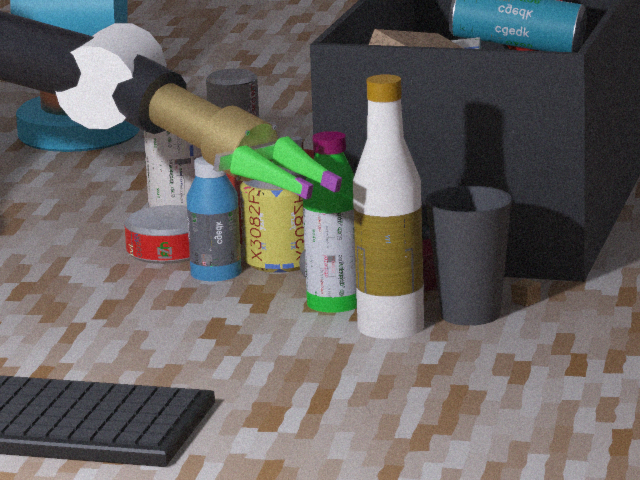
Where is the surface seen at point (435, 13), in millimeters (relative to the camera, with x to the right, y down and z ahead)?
(125, -245, 2654)

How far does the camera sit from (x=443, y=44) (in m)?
2.399

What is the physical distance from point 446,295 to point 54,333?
35.7 centimetres

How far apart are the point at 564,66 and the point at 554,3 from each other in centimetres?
25.9

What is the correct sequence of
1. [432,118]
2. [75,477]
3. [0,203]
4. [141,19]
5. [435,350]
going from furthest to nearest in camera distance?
1. [141,19]
2. [0,203]
3. [432,118]
4. [435,350]
5. [75,477]

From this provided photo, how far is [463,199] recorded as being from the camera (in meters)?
2.236

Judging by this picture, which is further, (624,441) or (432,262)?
(432,262)

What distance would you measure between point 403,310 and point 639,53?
1.711ft

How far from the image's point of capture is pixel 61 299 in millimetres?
2314

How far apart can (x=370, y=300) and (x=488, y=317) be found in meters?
0.112

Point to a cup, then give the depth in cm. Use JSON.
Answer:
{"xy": [469, 251], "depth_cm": 218.0}

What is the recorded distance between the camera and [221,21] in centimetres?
330.8

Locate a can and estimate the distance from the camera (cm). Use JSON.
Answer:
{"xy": [521, 23], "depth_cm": 248.6}

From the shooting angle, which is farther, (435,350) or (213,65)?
(213,65)

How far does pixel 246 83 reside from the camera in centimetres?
252.4

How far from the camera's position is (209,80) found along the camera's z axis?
2.533m

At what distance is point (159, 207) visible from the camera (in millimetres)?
2452

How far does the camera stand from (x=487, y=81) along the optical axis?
2.269 metres

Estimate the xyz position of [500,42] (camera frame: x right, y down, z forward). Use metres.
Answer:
(0.184, -0.202, 2.510)
